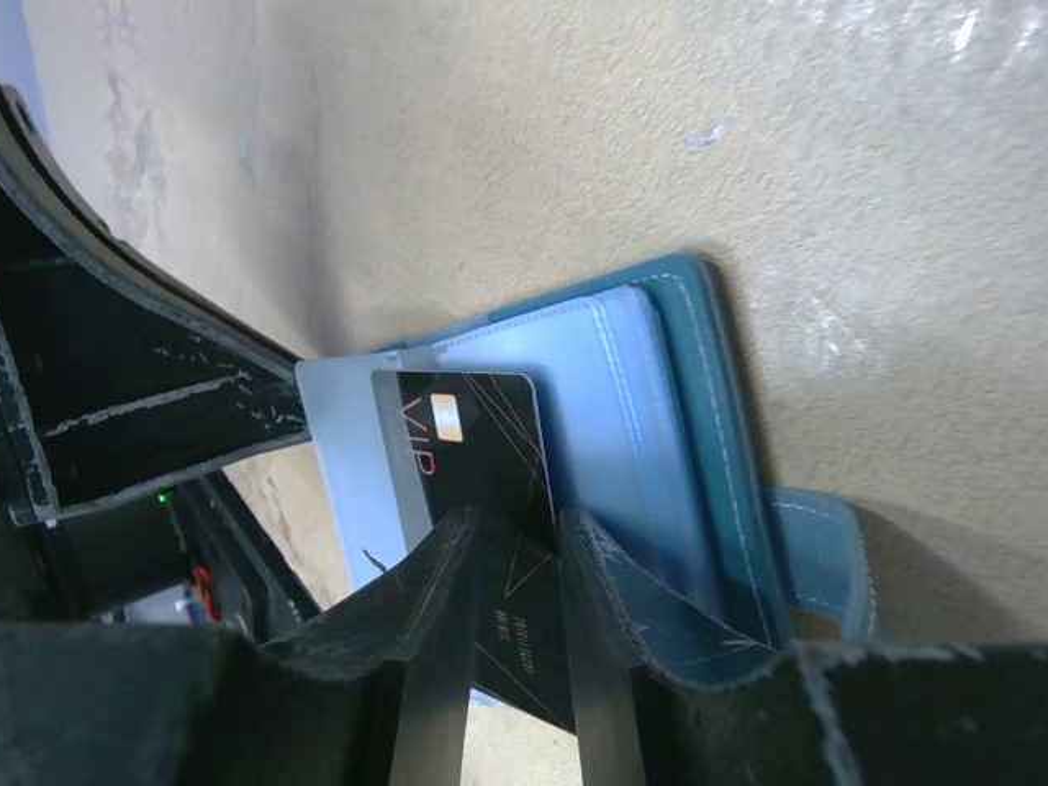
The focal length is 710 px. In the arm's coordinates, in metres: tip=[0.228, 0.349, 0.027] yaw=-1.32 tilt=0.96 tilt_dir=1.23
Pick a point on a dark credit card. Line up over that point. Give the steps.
Dark credit card: pixel (464, 434)
Spot straight below the gripper: (539, 520)
Error right in the image ≈ -0.024 m
Error up in the image ≈ 0.012 m
Image right, in the arm's axes = (cos(yaw), sin(yaw)) = (cos(-1.32), sin(-1.32)) = (0.248, -0.969)
Image up, in the arm's axes = (-sin(yaw), cos(yaw)) = (0.969, 0.248)
Move = error right × image right + error up × image up = -0.024 × (0.248, -0.969) + 0.012 × (0.969, 0.248) = (0.006, 0.026) m
Goal = tip + move = (0.228, 0.349) + (0.006, 0.026) = (0.234, 0.375) m
Distance to move = √(0.006² + 0.026²) = 0.027 m
Lined up already (within 0.02 m)? 0.027 ≥ 0.02, so no
